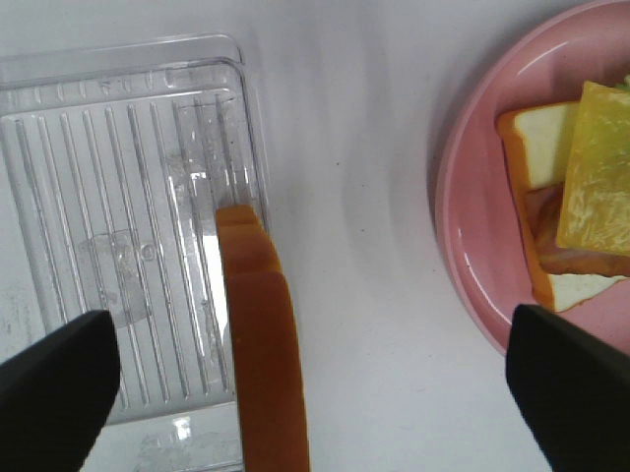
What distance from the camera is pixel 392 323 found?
27.8cm

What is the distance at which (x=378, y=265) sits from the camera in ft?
0.896

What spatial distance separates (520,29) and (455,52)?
38mm

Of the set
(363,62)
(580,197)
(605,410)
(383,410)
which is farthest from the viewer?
(383,410)

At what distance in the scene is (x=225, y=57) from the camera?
252mm

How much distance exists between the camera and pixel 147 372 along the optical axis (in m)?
0.267

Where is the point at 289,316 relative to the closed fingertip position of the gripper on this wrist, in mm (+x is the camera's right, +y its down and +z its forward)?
(-7, -2, 20)

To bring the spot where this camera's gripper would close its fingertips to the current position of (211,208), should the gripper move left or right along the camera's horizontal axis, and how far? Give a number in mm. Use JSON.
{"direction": "left", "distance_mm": 54}

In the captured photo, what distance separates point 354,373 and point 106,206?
164mm

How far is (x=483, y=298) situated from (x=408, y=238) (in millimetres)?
55

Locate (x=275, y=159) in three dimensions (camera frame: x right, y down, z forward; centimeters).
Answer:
(-2.0, -2.9, 26.0)

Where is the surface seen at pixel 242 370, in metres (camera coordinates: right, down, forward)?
(-0.019, 0.043, 0.133)

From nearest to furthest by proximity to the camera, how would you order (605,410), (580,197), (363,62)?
(605,410)
(580,197)
(363,62)

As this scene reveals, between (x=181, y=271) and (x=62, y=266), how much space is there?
60mm

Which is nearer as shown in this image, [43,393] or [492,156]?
[43,393]

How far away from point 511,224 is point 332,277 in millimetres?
104

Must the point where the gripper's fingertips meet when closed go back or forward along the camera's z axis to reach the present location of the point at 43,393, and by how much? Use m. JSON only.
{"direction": "back", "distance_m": 0.031}

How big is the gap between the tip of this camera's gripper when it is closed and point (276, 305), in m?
0.022

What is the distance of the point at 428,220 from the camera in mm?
273

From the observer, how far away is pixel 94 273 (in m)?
0.257

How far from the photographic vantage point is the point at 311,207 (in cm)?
26.6

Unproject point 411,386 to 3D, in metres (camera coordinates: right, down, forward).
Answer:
(0.057, 0.100, 0.283)

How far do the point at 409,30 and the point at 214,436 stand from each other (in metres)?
0.247

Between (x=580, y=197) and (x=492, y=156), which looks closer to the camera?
(x=580, y=197)

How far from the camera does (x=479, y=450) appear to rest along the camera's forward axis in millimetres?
292

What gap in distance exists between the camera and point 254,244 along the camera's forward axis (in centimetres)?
17.7

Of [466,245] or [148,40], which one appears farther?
[466,245]
